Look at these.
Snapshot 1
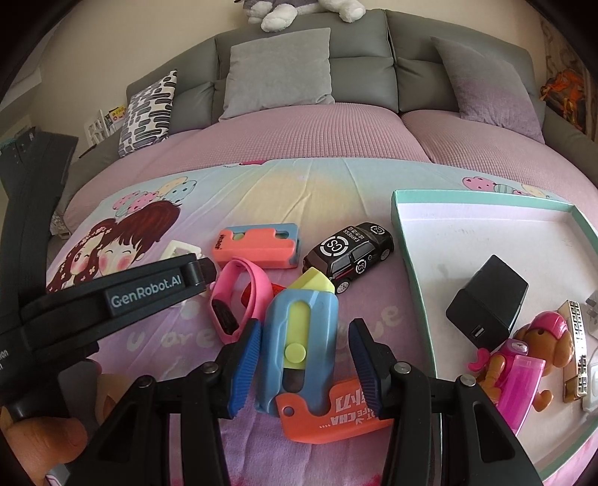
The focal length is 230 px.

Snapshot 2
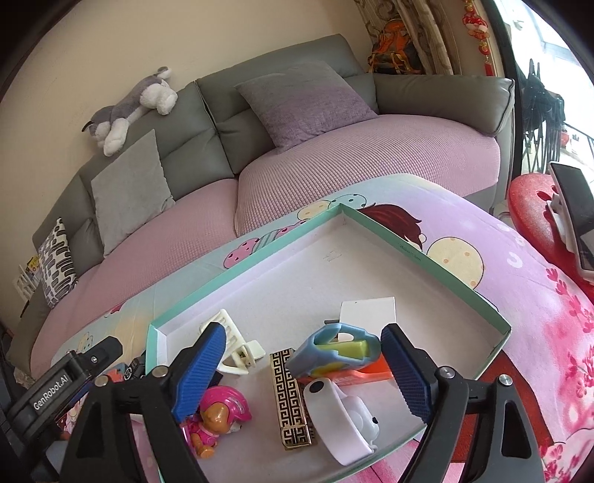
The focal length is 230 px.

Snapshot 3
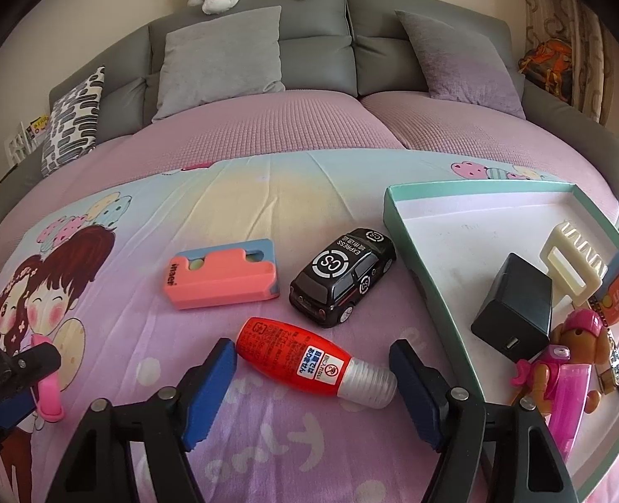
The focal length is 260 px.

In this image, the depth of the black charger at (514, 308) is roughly 9.2 cm.
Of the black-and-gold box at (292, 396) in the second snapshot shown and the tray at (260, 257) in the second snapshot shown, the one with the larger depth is the tray.
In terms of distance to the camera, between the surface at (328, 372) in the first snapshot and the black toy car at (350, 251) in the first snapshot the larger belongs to the black toy car at (350, 251) in the first snapshot.
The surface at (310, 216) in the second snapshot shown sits 33.3 cm from the camera.
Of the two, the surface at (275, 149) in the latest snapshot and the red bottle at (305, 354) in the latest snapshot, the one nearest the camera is the red bottle at (305, 354) in the latest snapshot.
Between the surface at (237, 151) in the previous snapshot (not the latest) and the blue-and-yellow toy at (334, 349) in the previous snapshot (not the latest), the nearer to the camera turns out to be the blue-and-yellow toy at (334, 349) in the previous snapshot (not the latest).
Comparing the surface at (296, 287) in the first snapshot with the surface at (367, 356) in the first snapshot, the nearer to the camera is the surface at (367, 356) in the first snapshot.
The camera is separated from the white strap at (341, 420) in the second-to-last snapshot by 9.8 cm.
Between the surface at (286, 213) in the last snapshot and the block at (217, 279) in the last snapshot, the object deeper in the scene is the surface at (286, 213) in the last snapshot.
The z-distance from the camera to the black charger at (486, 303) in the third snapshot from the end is 9.5 cm.
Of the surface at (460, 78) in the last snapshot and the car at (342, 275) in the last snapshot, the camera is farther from the surface at (460, 78) in the last snapshot.
